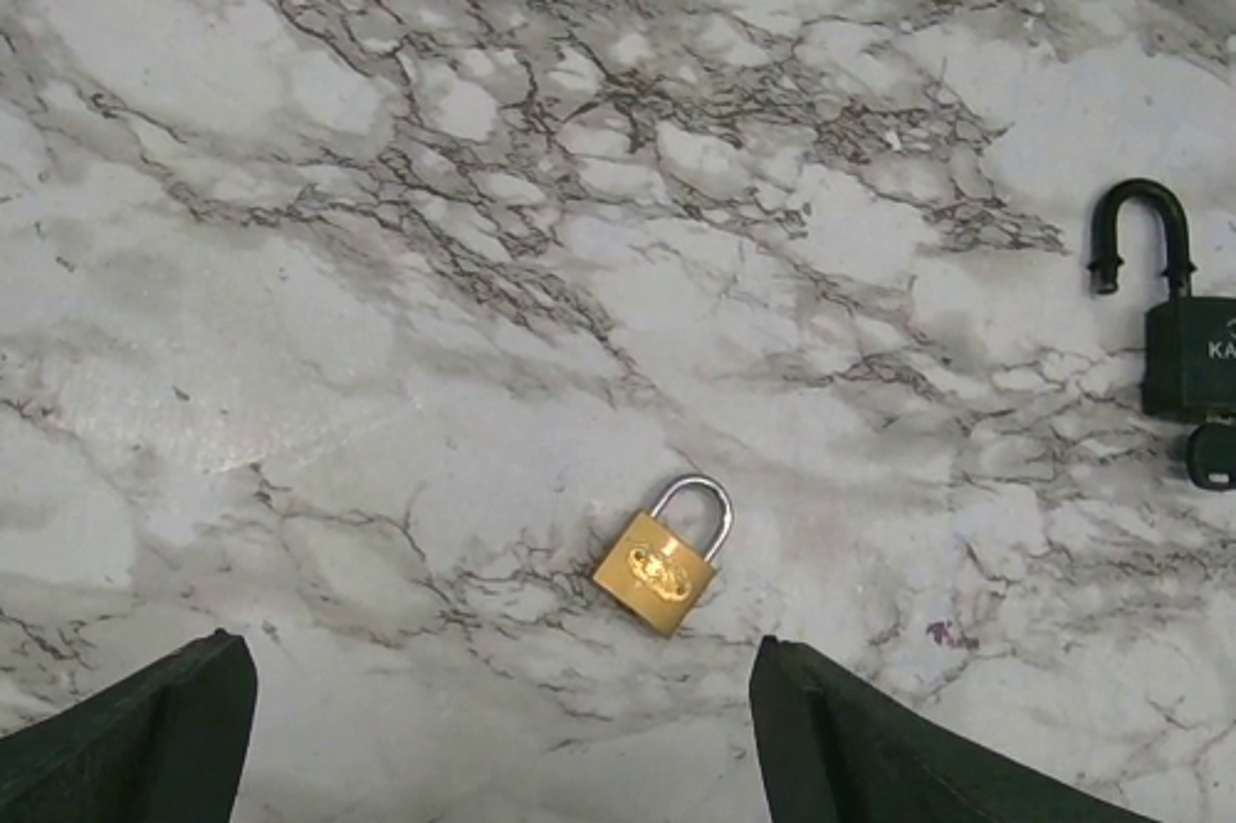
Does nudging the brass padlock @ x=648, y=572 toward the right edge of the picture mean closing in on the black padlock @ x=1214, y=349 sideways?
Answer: Yes.
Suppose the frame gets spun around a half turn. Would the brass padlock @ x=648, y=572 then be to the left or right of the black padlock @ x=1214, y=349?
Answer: Right.
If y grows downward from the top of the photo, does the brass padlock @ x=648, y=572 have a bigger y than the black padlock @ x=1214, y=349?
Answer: Yes.
